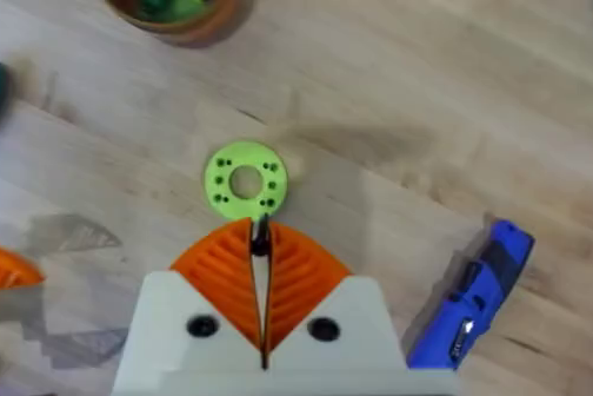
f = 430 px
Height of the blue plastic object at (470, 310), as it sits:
4 centimetres.
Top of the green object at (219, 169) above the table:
2 centimetres.
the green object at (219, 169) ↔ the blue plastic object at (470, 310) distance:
31 centimetres.
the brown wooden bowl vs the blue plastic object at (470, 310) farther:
The blue plastic object.
